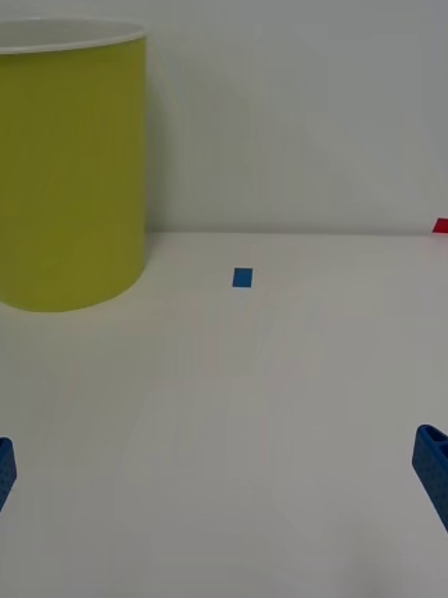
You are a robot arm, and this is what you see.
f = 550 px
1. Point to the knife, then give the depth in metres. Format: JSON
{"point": null, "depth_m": null}
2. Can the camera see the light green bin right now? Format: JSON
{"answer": true}
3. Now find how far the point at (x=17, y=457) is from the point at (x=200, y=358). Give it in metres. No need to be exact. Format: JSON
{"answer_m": 0.15}
